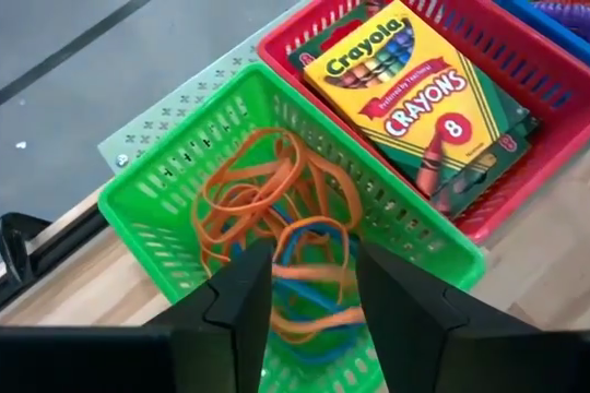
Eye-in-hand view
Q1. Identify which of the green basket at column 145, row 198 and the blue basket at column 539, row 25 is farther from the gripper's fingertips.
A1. blue basket

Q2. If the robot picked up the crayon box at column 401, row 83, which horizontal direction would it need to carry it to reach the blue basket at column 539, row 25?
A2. right

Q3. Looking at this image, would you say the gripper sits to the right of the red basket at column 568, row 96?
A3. no

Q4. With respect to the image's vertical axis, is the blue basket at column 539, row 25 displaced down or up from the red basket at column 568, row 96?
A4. up

